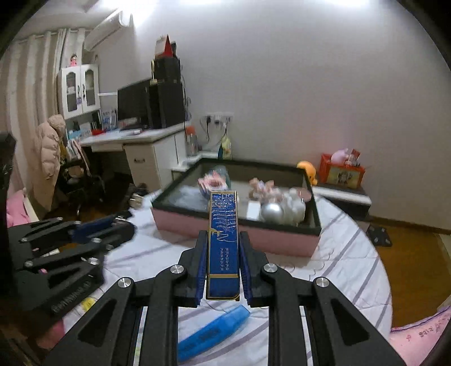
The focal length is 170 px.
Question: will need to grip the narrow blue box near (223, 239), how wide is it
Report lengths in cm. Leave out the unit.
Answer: 1.9

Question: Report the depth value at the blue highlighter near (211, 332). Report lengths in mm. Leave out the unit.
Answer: 142

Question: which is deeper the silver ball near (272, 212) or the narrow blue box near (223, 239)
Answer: silver ball

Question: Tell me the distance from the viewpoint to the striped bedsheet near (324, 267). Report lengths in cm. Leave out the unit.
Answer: 21.3

